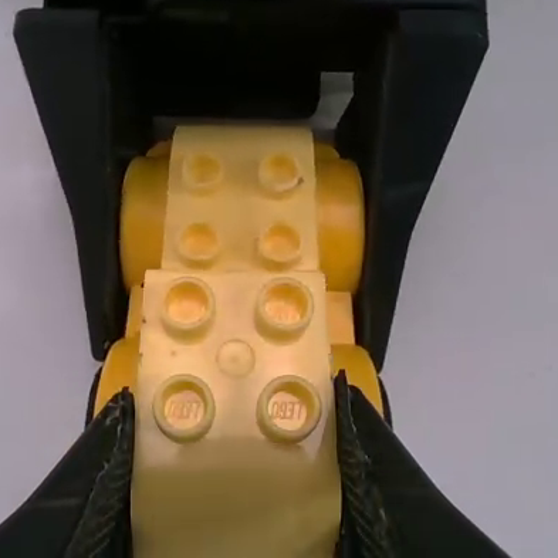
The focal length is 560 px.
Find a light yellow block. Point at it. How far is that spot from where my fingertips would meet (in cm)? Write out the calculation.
Where the fingertips would meet: pixel (218, 423), depth ≈ 9.5 cm
Light yellow block: pixel (236, 469), depth ≈ 8.3 cm
Forward = object depth - fingertip depth = 8.3 - 9.5 = -1.2 cm
Right of the fingertips ≈ 0.3 cm
Down from the fingertips ≈ 0.3 cm
Straight-line distance = √(forward² + right² + down²) = √((-1.2)² + 0.3² + 0.3²) = 1.3 cm
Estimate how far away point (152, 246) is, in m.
0.122
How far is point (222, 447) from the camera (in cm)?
8.4
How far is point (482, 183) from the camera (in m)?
0.168
